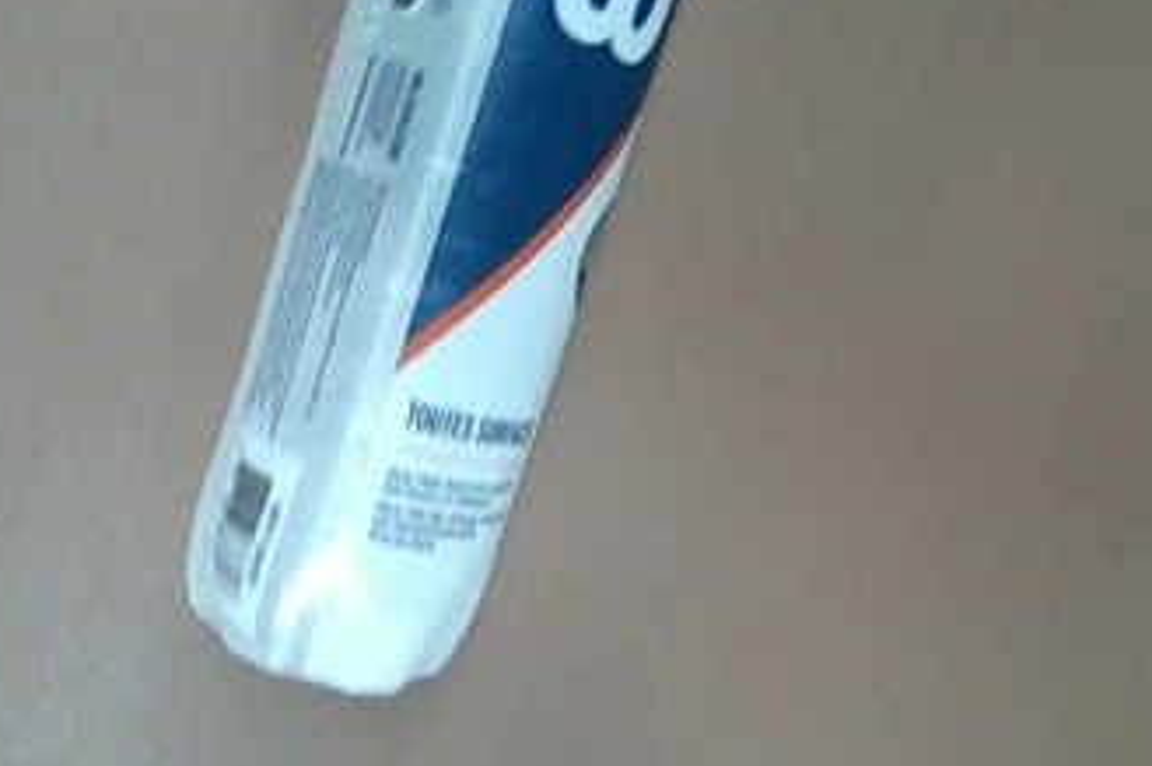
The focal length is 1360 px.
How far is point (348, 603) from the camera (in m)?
0.317
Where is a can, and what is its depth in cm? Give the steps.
Location: (442, 225)
Edges: (298, 182), (587, 266)
Apparent span = √((587 - 298)² + (266 - 182)²) = 301 px
True span ≈ 6.9 cm
Depth = focal length · true span / apparent span = 1360 · 6.9 / 301 = 31.2 cm
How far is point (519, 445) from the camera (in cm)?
33.1
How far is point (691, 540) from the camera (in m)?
0.409
